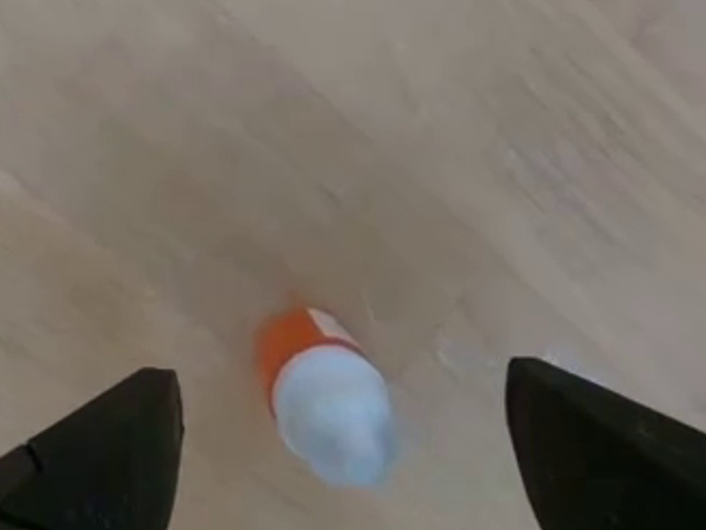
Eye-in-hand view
Question: I'm trying to tell which is farther from the camera, point (666, 84) or the orange-red bottle at (316, 391).
Options: the orange-red bottle at (316, 391) | point (666, 84)
Answer: point (666, 84)

Question: Where along the depth axis is point (337, 460), counting from the camera?
Options: 6.4 centimeters | 15.8 centimeters | 10.0 centimeters
Answer: 10.0 centimeters

Question: Now find how far the orange-red bottle at (316, 391) is from point (337, 460).
Answer: 1.0 centimeters

